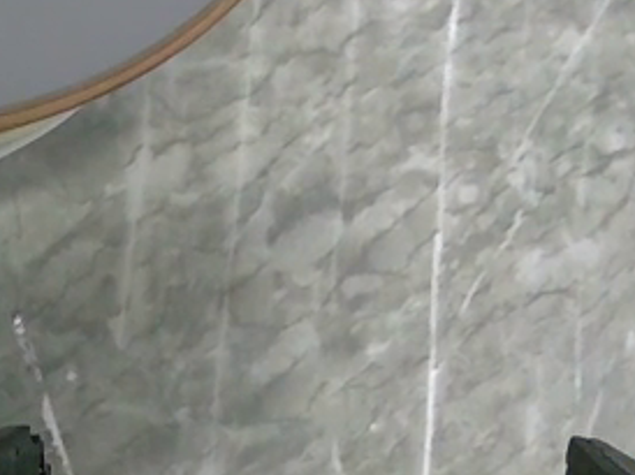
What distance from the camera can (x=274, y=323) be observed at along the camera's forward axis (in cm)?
24.8

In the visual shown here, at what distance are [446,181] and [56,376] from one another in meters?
0.14

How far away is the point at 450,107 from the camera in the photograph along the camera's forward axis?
0.971ft

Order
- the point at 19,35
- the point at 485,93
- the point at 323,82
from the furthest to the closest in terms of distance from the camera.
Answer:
the point at 485,93
the point at 323,82
the point at 19,35

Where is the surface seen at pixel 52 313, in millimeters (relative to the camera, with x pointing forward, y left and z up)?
(210, 61, -18)

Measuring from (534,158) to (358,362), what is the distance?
10.6cm

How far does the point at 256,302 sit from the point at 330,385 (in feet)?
0.12

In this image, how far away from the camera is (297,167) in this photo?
257 mm

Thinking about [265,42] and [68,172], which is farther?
[265,42]

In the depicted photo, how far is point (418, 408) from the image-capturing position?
0.916 feet

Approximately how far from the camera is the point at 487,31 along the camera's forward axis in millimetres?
309

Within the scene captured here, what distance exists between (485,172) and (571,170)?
0.05m

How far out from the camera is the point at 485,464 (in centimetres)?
29.6

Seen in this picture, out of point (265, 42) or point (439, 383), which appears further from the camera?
point (439, 383)

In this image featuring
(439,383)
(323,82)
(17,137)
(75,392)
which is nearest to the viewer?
(17,137)

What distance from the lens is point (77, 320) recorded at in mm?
214

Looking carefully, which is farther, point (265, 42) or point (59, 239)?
point (265, 42)

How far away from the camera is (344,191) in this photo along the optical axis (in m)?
0.27

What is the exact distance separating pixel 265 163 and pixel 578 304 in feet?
0.47

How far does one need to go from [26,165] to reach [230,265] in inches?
2.29

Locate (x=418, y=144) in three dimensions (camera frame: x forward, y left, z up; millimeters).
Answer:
(286, -31, 28)

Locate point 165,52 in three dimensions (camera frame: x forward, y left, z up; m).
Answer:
(0.143, 0.023, 0.028)

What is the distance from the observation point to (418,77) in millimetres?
288
